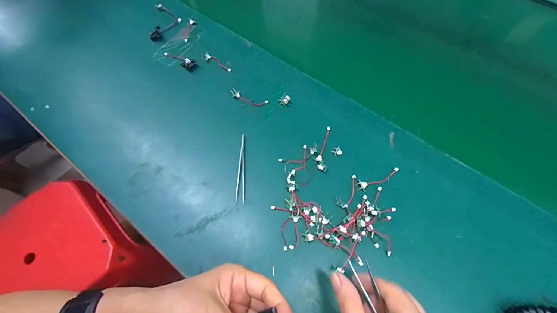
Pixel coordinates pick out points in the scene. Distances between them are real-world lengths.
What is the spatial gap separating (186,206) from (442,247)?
0.331 meters

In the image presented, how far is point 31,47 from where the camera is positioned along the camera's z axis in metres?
0.740

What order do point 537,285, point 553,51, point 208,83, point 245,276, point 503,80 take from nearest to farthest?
point 245,276
point 537,285
point 208,83
point 553,51
point 503,80

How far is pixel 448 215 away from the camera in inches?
13.02

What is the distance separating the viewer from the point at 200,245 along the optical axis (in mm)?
311

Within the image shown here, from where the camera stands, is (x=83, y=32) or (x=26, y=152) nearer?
(x=83, y=32)

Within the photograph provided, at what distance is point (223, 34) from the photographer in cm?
46.9

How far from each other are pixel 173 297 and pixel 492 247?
0.379 metres

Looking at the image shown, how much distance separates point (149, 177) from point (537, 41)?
1.355 m

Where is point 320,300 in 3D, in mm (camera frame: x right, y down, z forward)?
(48, 162, 279)

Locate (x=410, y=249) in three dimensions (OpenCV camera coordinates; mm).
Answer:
(161, 114, 304)

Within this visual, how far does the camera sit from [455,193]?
13.55 inches

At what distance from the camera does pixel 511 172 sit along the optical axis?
1.061 meters

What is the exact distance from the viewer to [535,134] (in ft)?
3.293

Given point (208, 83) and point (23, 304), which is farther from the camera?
point (208, 83)

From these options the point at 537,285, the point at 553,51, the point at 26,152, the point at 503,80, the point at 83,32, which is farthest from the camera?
the point at 26,152

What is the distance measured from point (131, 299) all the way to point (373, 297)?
23.3 cm

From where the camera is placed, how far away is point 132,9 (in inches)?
30.50

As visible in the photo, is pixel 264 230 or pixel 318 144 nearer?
pixel 264 230

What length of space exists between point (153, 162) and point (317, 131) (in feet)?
0.800

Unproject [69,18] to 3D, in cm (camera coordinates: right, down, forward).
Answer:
(-62.7, -41.7, 74.7)

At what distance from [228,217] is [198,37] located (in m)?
0.346

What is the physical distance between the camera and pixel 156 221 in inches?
12.63
